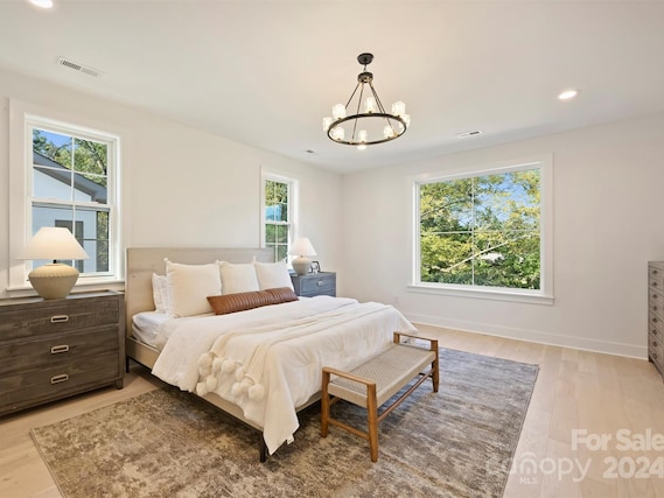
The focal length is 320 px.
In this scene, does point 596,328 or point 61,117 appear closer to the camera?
point 61,117

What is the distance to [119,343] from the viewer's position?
2.65 meters

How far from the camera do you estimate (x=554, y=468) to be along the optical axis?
72.3 inches

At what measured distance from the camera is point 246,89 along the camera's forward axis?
2.82 m

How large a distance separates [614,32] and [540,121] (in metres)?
1.59

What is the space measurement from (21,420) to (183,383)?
3.96ft

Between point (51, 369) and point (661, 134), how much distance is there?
6.10 metres

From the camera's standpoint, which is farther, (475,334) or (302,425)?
(475,334)

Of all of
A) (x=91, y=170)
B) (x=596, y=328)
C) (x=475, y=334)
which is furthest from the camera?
(x=475, y=334)

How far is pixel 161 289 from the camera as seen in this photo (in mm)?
3149

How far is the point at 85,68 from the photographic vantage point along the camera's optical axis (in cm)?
245

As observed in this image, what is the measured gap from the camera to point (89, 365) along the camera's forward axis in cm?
248

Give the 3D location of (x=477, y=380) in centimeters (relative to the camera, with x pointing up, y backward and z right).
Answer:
(-122, -300, 134)

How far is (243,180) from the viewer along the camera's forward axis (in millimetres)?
4290

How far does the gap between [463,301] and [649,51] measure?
10.7 feet

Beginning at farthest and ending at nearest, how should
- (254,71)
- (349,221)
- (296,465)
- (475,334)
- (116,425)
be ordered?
(349,221) > (475,334) > (254,71) > (116,425) > (296,465)

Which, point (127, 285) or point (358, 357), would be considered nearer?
point (358, 357)

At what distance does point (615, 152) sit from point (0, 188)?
6.04 metres

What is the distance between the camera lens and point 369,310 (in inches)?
116

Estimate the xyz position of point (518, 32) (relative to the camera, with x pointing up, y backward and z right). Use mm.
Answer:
(1424, -2140, 1219)

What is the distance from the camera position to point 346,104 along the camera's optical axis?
307 cm

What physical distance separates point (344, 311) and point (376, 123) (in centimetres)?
217

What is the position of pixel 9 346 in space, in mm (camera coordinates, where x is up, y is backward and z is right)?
(-683, -2115, -2246)
